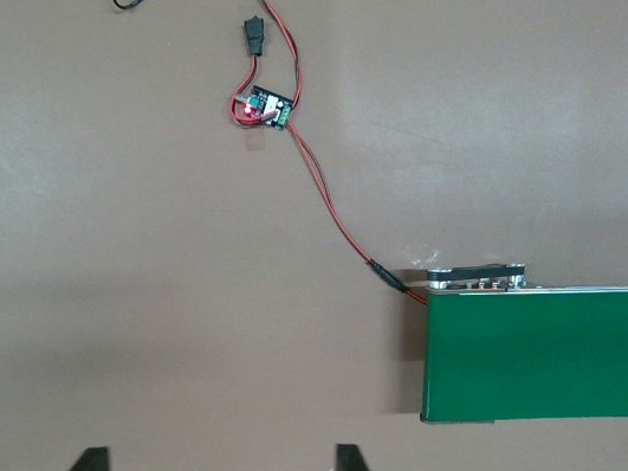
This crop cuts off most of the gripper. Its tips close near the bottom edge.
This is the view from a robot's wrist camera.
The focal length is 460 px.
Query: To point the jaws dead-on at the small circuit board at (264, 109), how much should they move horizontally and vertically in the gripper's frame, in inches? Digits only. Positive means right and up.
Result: 0.9, 9.2
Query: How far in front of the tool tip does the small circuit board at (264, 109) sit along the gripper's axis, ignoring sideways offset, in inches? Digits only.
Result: 14.8
